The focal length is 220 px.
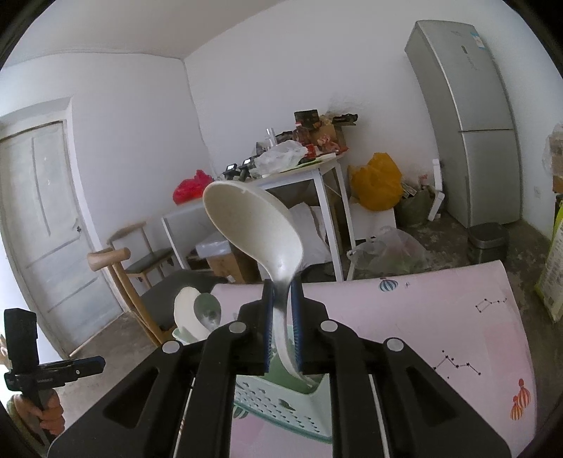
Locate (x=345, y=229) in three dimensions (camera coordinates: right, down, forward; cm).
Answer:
(50.9, -2.6, 160.8)

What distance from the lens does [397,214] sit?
1.516 meters

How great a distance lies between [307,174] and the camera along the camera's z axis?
2.750 ft

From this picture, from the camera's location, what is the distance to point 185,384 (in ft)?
0.189

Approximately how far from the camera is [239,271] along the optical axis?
141.8 cm

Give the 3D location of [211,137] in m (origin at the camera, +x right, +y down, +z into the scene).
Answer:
(-0.817, -1.154, 2.371)

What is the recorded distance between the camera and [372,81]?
4.810ft

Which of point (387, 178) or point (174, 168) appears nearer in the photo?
point (387, 178)

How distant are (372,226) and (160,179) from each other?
6.511ft

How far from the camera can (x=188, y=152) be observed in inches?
87.49

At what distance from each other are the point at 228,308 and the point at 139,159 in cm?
189.8

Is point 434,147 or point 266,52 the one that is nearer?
point 434,147

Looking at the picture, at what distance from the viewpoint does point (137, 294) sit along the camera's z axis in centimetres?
52.9

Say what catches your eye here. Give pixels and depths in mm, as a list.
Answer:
- ladle (253,226): 119 mm
- metal spoon (208,312): 247 mm

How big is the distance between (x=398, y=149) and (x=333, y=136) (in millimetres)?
631

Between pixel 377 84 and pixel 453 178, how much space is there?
1.054 m

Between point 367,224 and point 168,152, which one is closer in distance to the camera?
point 367,224

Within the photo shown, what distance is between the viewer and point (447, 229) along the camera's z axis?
4.384 ft
